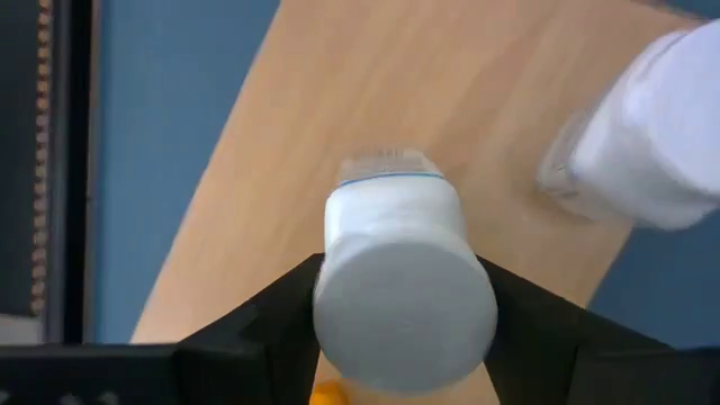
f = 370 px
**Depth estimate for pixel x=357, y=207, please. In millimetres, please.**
~89 millimeters

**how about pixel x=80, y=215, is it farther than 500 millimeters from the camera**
No

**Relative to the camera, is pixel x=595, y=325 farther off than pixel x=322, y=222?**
No

